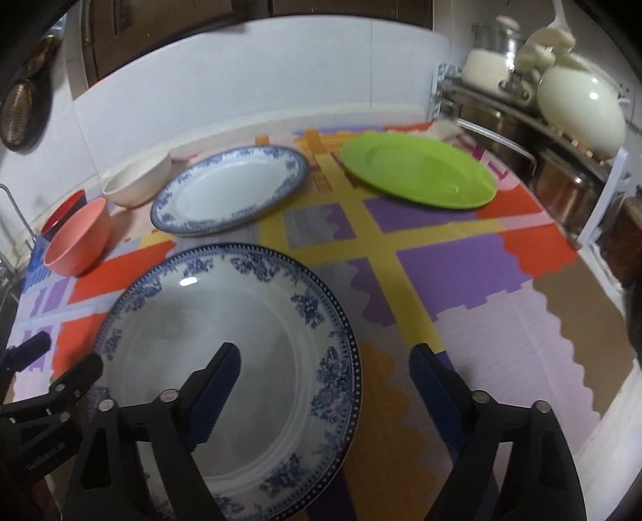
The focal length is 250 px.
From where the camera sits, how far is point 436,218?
0.225 m

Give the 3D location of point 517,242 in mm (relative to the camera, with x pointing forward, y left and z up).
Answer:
(202, -204, 35)

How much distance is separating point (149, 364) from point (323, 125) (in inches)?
16.99

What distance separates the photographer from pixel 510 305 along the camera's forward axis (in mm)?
155

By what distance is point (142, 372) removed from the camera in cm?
12.6

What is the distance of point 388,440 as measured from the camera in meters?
0.107

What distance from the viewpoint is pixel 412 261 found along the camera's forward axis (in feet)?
0.616

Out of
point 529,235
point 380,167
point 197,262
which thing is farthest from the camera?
point 380,167

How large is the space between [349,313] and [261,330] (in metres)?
0.058

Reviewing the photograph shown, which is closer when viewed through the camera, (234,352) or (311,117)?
(234,352)

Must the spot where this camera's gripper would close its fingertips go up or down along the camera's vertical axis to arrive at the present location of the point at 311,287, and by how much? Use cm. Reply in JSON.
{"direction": "up", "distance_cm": 2.9}

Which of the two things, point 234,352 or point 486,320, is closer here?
point 234,352

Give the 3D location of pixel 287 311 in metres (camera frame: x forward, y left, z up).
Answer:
(0.153, 0.023, -0.022)

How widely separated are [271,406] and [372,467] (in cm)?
6.4

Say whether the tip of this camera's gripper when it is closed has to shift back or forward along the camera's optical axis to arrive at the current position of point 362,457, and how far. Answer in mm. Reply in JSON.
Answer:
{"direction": "back", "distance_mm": 27}

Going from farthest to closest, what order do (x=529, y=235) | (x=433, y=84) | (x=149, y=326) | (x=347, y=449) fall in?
(x=433, y=84) > (x=529, y=235) > (x=149, y=326) > (x=347, y=449)

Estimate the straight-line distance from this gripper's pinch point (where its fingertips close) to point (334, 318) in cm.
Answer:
1.5

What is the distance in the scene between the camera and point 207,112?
12.56 inches

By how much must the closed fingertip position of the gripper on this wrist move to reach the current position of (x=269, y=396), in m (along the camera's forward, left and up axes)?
(-0.007, 0.032, -0.030)

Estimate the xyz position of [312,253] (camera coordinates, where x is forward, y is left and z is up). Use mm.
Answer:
(197, 10, 18)

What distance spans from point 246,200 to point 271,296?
0.458ft

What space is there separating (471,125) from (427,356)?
0.386 metres

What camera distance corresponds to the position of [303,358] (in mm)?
133

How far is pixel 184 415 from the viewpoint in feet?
0.195

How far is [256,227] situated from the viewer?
0.222 m

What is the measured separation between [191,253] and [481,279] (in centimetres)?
23.8
